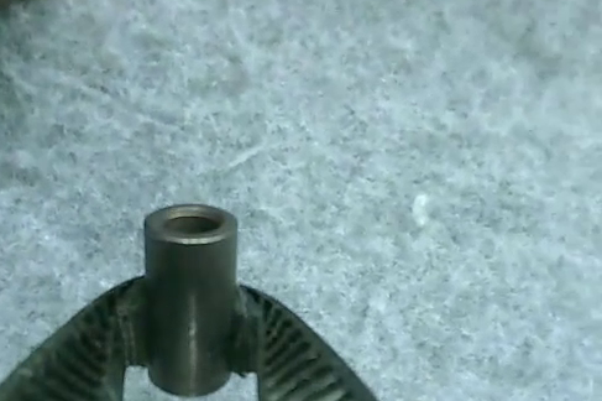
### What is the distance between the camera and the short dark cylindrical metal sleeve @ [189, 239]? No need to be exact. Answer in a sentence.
In camera coordinates, the short dark cylindrical metal sleeve @ [189, 239] has a depth of 10 cm.

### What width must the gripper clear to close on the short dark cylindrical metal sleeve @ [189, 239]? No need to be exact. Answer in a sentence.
The breadth of the short dark cylindrical metal sleeve @ [189, 239] is about 2 cm.

